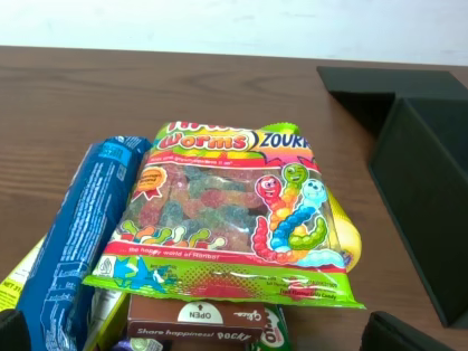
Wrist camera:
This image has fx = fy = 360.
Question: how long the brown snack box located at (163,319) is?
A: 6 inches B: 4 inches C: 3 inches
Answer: C

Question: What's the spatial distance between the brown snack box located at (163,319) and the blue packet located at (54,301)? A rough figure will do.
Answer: 2 inches

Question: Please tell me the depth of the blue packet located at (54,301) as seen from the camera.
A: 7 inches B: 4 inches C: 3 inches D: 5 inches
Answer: A

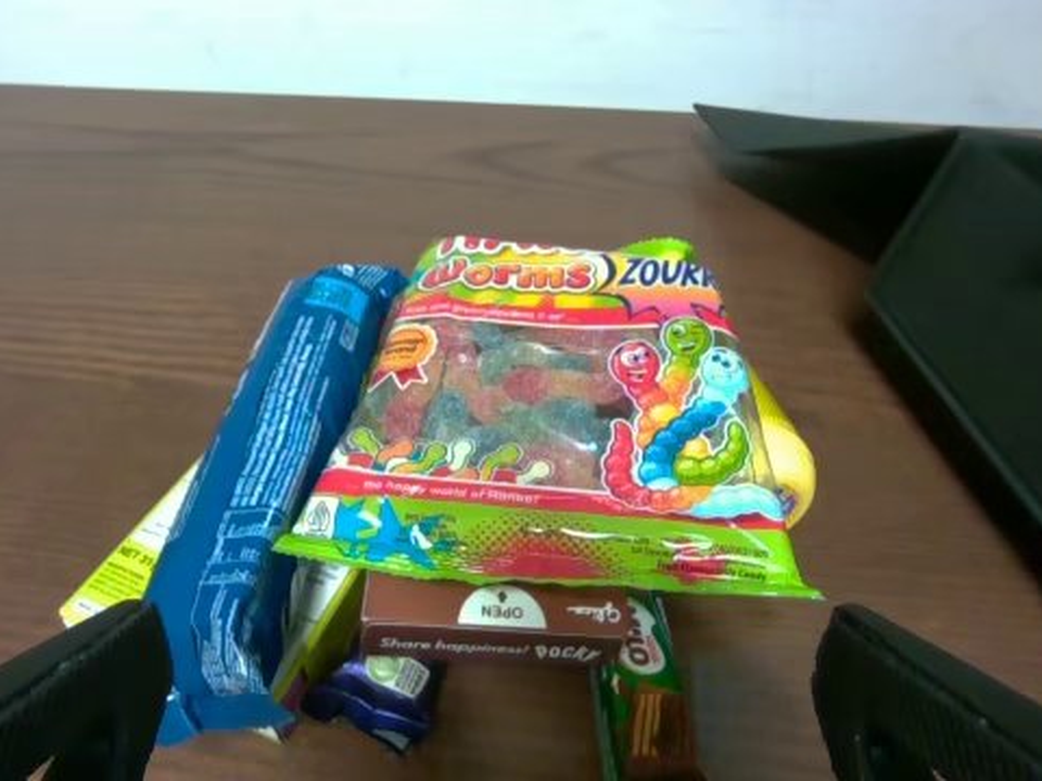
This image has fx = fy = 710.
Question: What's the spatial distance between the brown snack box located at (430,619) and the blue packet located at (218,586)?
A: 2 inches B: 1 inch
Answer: A

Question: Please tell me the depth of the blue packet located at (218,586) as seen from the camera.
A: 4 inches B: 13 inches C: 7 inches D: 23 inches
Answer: C

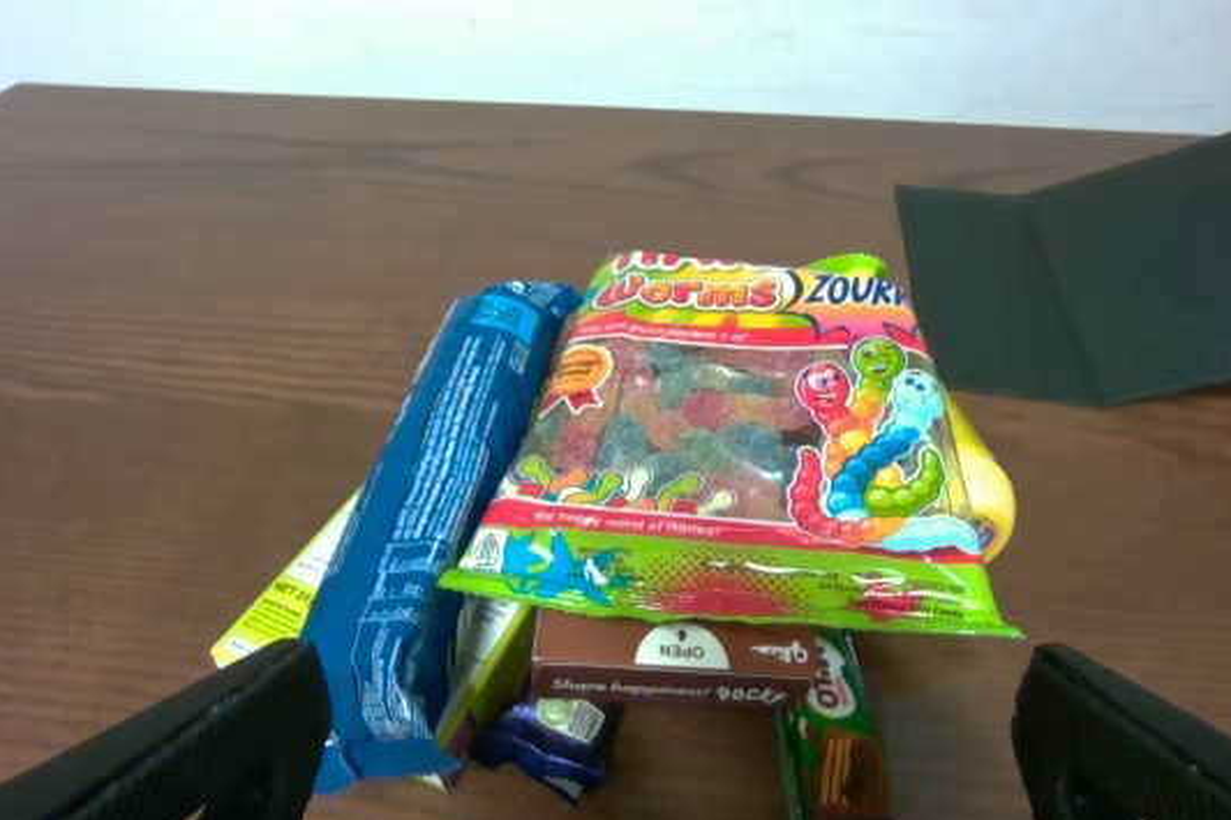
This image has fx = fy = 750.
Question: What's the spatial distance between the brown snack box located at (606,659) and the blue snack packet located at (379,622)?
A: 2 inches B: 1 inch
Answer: A

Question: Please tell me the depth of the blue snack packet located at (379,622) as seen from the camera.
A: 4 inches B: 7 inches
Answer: B

